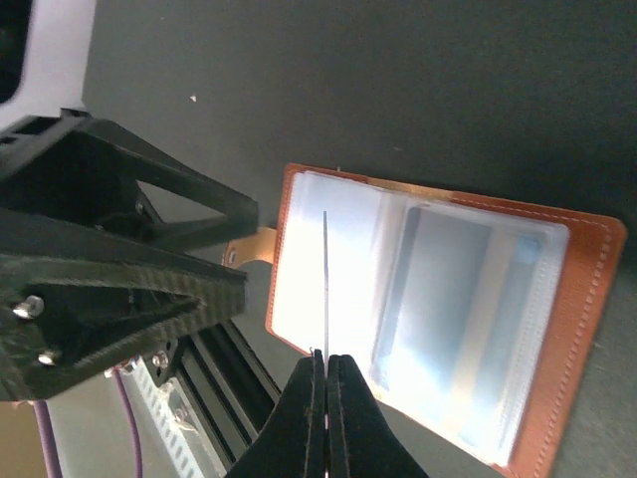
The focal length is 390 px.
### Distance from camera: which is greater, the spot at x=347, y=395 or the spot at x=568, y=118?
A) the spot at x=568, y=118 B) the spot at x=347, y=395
A) the spot at x=568, y=118

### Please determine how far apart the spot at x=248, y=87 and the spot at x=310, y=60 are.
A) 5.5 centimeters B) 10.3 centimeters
A) 5.5 centimeters

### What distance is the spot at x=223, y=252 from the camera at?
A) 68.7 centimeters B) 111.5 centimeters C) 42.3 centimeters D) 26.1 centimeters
D) 26.1 centimeters

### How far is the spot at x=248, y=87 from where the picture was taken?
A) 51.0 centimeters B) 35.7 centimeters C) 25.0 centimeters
C) 25.0 centimeters

